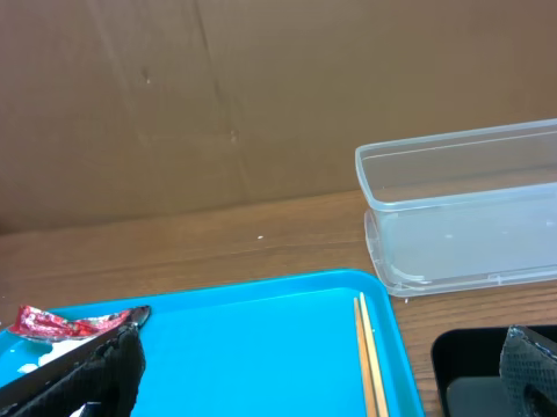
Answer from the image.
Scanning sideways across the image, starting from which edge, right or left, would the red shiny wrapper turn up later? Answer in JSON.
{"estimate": "right"}
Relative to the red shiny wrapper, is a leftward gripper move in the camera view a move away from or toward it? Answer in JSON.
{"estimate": "toward"}
